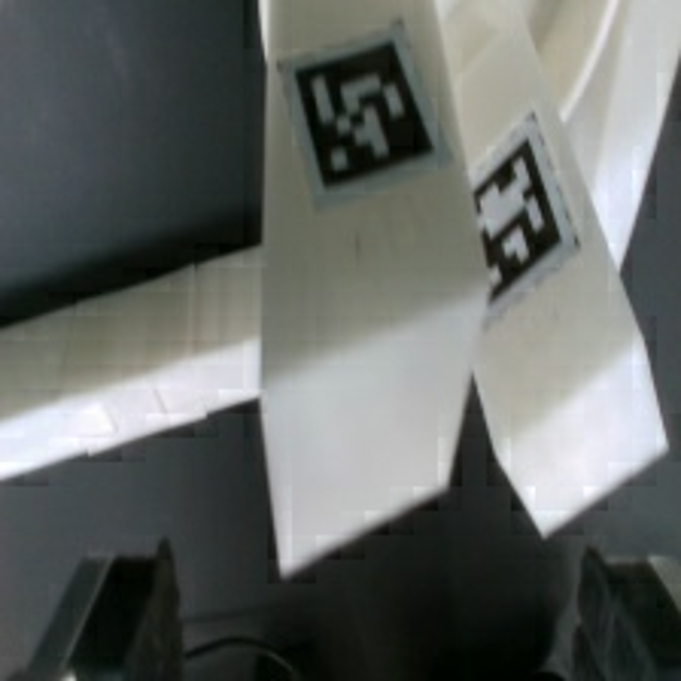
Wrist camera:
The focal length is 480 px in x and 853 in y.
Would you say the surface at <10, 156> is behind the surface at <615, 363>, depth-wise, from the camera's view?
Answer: Yes.
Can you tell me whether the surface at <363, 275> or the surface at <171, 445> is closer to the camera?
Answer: surface at <363, 275>
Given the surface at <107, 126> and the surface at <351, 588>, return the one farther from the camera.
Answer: surface at <351, 588>
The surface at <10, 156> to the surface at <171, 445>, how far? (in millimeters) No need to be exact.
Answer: 114
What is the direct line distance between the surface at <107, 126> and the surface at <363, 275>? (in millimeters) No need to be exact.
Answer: 139
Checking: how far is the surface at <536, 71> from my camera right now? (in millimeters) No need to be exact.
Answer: 128
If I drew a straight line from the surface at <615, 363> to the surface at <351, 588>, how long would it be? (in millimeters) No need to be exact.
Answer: 285
